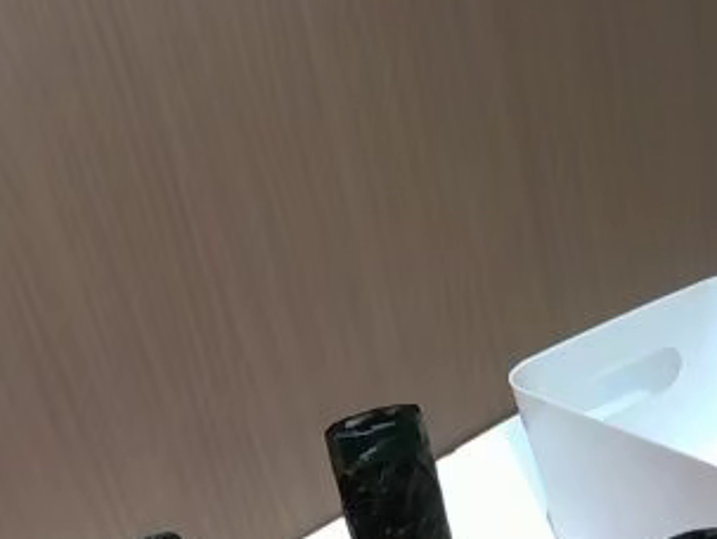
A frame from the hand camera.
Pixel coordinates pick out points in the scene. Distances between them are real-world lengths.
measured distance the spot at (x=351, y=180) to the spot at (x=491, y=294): 16 cm
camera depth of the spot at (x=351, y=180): 65 cm
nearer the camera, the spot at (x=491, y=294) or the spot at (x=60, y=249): the spot at (x=60, y=249)
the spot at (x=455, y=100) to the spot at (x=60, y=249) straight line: 31 cm
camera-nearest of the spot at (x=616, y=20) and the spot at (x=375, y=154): the spot at (x=375, y=154)
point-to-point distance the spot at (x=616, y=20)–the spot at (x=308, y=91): 29 cm
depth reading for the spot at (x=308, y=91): 63 cm
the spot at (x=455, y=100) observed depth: 70 cm
